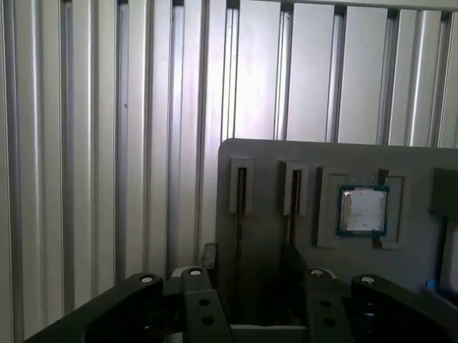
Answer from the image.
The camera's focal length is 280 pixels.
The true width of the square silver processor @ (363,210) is 1.3 inches.
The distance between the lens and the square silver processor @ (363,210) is 7.8 inches.
